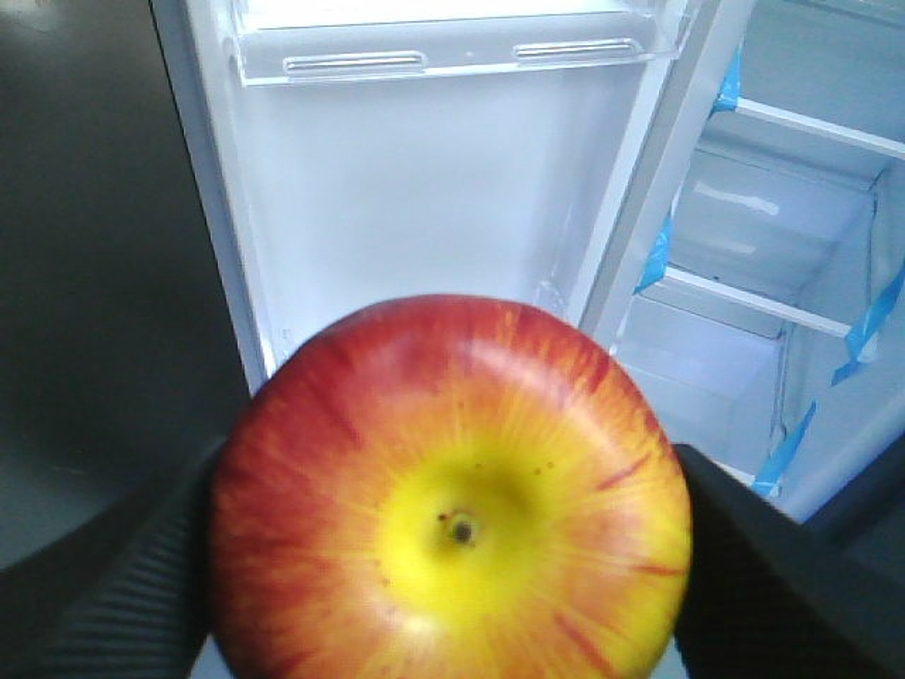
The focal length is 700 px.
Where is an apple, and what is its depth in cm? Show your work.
Pixel: (453, 483)
Endpoints: (214, 487), (685, 487)
Size in pixels = 685 − 214 = 471 px
Real size ≈ 6.5 cm
Distance from the camera = focal length × real size ÷ size in pixels = 700 × 6.5 ÷ 471 = 9.7 cm
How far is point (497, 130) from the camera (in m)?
0.532
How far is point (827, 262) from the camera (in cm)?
113.5
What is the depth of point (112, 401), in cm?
143.4
